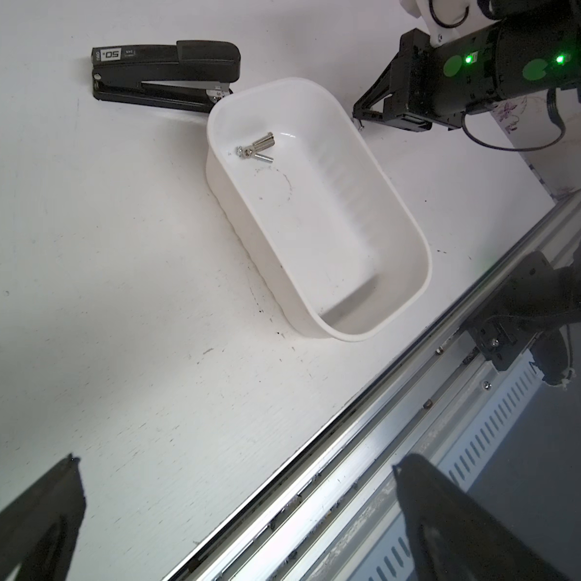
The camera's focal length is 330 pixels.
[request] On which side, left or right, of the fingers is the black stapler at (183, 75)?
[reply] left
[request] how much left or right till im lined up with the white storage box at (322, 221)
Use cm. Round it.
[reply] 9 cm right
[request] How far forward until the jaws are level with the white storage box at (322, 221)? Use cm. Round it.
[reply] 31 cm
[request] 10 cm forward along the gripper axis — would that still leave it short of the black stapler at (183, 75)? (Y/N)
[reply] Y
